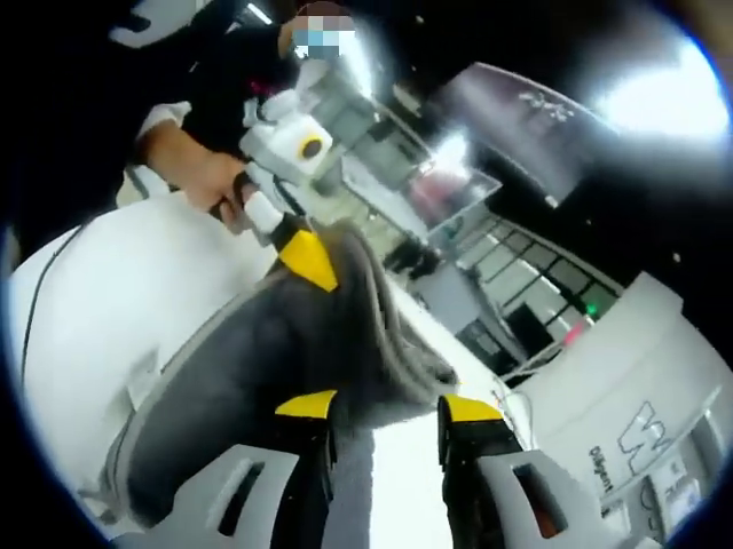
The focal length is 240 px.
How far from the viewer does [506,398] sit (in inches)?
28.08

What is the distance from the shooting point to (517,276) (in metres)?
3.995

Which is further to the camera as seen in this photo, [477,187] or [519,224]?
[519,224]

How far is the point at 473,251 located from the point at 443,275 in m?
2.942

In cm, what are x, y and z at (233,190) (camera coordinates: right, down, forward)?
(-14.0, -8.9, 18.7)

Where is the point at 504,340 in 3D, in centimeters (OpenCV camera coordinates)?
(119.0, 53.5, 209.2)

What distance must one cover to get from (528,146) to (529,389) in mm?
2541

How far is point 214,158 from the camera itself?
183 millimetres

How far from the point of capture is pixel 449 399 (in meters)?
0.100

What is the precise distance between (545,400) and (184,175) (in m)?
2.865

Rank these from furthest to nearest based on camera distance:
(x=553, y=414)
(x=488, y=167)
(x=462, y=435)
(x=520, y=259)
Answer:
(x=520, y=259) → (x=553, y=414) → (x=488, y=167) → (x=462, y=435)

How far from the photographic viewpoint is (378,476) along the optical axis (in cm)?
19.6

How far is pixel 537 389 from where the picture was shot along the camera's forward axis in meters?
2.030

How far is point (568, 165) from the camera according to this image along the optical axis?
402 mm

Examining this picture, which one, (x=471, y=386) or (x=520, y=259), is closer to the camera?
(x=471, y=386)

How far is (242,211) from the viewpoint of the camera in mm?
204

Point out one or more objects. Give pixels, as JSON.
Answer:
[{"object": "towel", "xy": [252, 376]}]

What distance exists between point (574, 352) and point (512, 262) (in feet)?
8.856
